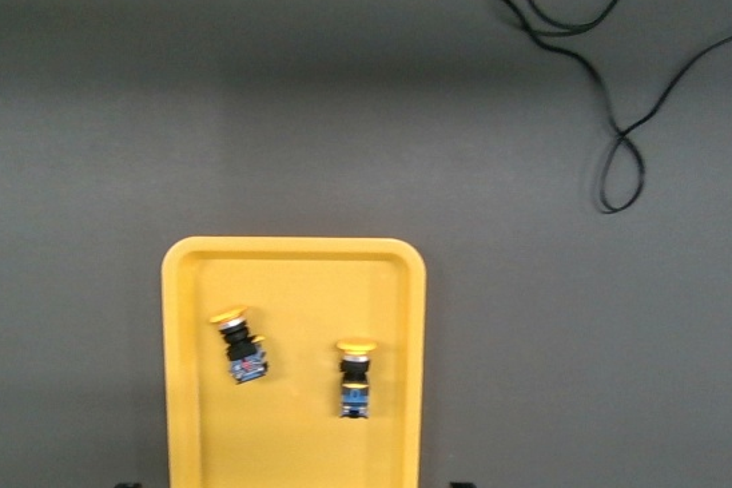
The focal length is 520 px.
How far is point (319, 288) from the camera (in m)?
0.548
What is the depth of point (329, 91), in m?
0.518
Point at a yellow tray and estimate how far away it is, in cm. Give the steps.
Position in the image: (270, 469)
Endpoints: (167, 391), (420, 393)
Span in pixels = sqrt((420 - 167)^2 + (393 - 391)^2) = 253 px
Real span: about 26.4 cm
Depth = focal length * real span / span in pixels = 520 * 26.4 / 253 = 54.3 cm
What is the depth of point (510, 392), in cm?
55.4
